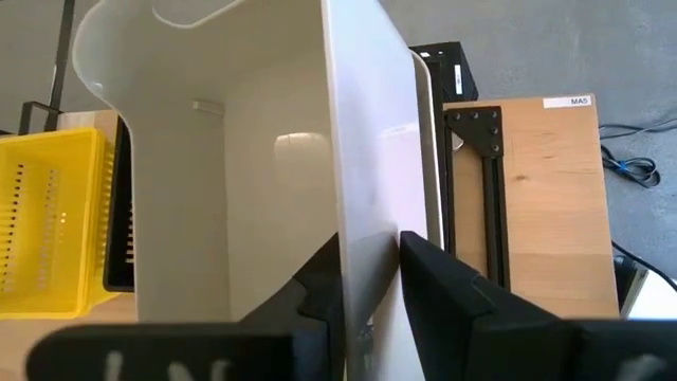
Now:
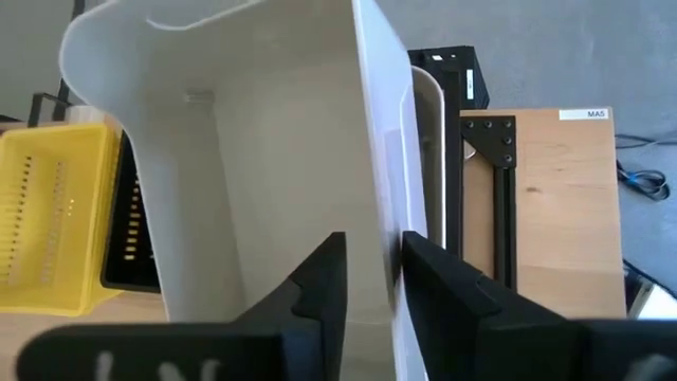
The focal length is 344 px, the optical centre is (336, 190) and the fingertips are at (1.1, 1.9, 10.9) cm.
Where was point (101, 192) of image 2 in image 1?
[93, 196]
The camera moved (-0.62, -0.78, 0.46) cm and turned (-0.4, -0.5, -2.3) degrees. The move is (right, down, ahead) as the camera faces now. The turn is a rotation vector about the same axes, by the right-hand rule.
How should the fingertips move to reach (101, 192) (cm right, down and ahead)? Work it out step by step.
Same point in image 1: (93, 196)
Lens distortion: small
With the camera's turn undone = (93, 196) rotated by (0.4, 0.5, 2.3) degrees = (97, 184)
Disparity in y = 184 - 192 = -8 px, too small to triangulate
Depth ~ 27.8 cm
Right of the camera ~ -19.3 cm
Down from the camera ~ 0.2 cm
Offset = (right, down, depth) - fingertips = (-19.3, 0.2, 27.8) - (1.1, 1.9, 10.9) = (-20.4, -1.7, 16.9) cm
Is that point where the fingertips would close? no
